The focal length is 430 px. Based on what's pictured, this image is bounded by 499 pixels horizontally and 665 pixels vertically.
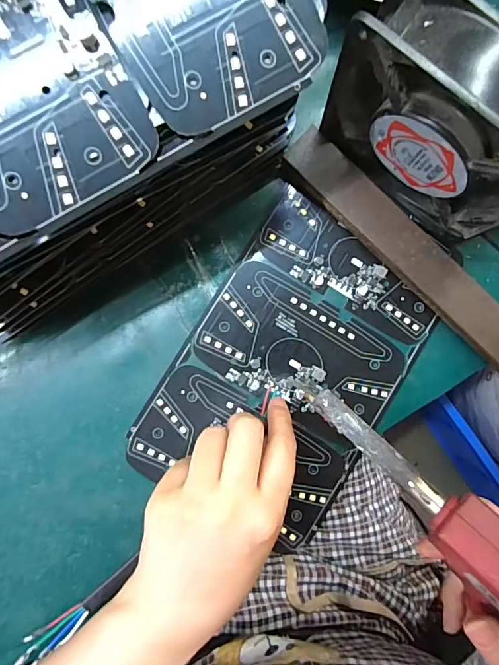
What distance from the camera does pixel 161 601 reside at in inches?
8.95

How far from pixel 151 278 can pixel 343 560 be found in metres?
0.307

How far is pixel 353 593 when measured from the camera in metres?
0.351

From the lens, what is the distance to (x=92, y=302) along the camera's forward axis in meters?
0.286

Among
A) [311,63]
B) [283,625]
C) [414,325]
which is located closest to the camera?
[311,63]

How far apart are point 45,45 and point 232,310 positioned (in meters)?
0.164

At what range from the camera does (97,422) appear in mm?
287

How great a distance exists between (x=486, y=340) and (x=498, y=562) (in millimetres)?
137

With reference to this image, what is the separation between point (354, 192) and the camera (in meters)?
0.271

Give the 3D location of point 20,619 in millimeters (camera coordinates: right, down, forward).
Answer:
(-139, 176, 288)

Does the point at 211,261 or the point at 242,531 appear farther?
the point at 211,261

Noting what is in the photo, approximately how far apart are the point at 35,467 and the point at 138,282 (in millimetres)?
132

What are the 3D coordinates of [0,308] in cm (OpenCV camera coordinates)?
(-13.3, -1.4, 24.8)

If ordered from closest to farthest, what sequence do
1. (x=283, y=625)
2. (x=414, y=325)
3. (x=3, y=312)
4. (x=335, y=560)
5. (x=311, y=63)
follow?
(x=311, y=63)
(x=3, y=312)
(x=414, y=325)
(x=283, y=625)
(x=335, y=560)

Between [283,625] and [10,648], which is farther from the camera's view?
[283,625]

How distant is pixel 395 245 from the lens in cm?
26.9

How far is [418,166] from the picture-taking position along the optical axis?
230 millimetres

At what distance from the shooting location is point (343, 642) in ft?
0.890

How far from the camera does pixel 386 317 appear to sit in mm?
284

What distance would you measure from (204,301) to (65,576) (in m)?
0.191

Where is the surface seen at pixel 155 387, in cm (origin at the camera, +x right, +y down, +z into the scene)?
(-5.8, 3.4, 28.5)

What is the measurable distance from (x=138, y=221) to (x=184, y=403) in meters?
0.116
